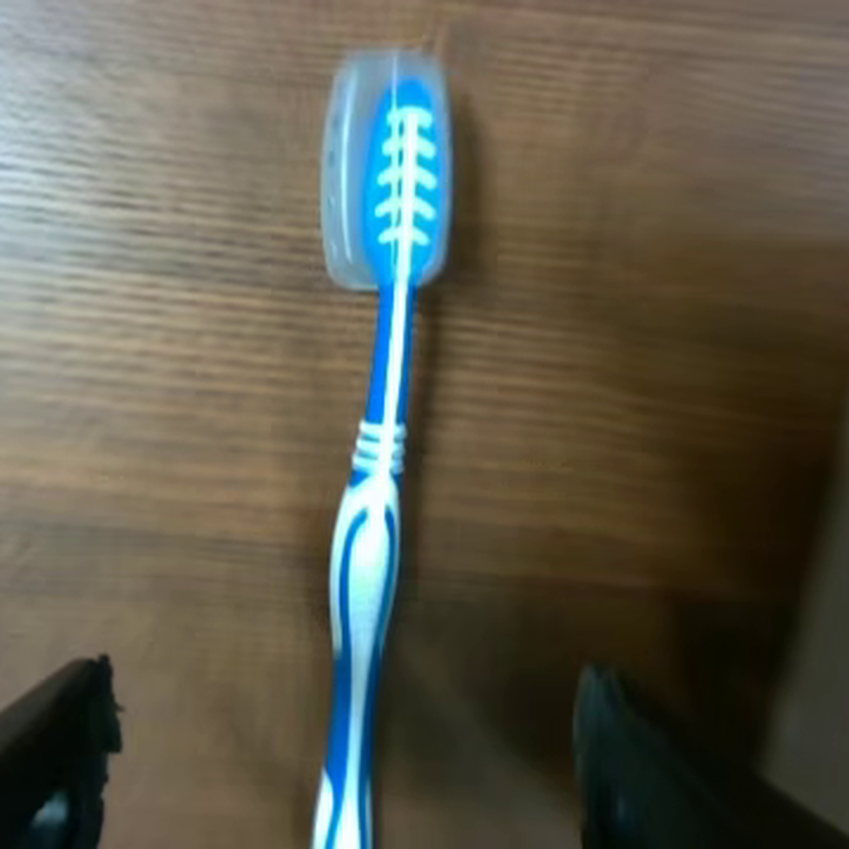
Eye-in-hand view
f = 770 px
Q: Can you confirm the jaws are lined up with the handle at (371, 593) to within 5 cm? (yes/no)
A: yes
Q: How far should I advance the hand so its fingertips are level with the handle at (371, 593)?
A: 44 mm
